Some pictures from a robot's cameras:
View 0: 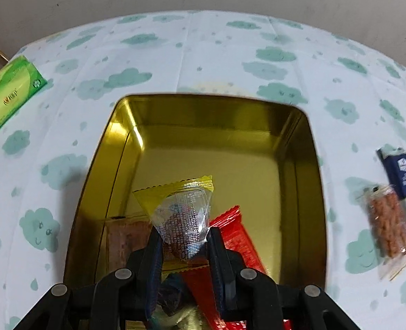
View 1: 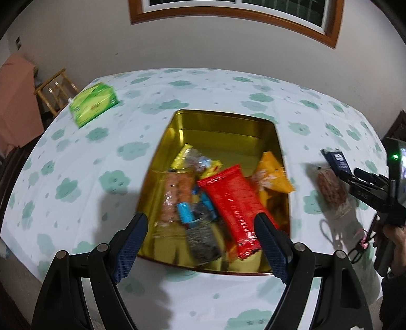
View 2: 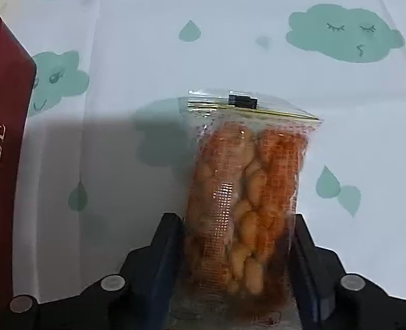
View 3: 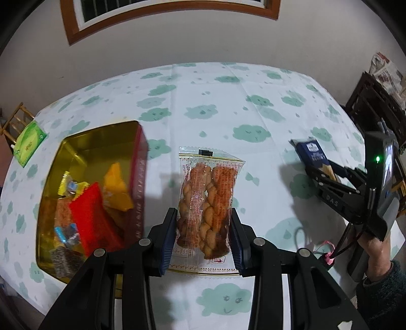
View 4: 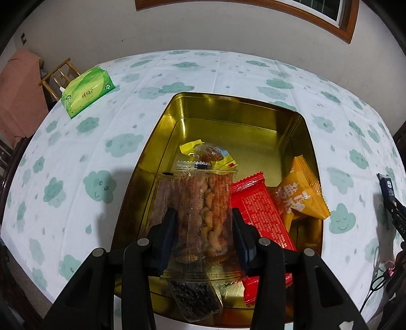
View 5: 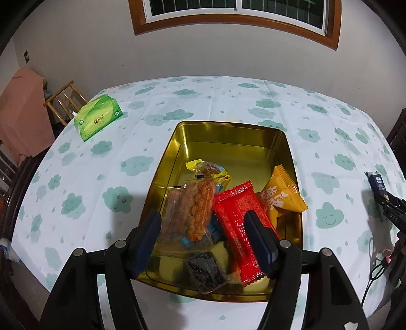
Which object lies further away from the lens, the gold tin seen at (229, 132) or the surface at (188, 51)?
the surface at (188, 51)

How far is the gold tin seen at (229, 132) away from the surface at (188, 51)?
around 103.1 centimetres

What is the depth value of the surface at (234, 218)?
around 16.1 centimetres

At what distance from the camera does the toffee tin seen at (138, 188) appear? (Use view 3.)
around 18.2 centimetres

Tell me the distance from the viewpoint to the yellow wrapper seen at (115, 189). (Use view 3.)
around 15.1 centimetres

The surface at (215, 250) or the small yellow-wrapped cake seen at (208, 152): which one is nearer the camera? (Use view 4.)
the surface at (215, 250)

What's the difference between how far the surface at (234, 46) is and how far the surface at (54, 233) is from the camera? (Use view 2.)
around 2.2 centimetres

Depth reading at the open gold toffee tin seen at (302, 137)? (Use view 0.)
around 17.8 centimetres

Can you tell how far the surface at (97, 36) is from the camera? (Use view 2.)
around 16.5 centimetres

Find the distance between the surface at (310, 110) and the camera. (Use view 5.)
around 34.4 centimetres

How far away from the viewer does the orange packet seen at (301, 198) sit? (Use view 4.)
around 11.2 centimetres

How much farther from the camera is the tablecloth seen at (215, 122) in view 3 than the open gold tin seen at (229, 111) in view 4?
7.8 centimetres

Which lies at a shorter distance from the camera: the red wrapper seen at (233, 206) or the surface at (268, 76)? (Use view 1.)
the red wrapper seen at (233, 206)

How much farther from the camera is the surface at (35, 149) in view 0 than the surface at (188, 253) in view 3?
12.2 centimetres

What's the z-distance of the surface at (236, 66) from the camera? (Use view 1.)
around 101.2 centimetres

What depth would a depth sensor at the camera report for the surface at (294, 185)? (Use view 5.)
around 15.8 centimetres

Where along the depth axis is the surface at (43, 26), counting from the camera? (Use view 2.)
around 17.4 centimetres

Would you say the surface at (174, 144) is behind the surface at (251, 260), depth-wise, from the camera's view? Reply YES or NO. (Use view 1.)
YES

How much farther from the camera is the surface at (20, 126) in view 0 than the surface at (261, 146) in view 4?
3.9 centimetres

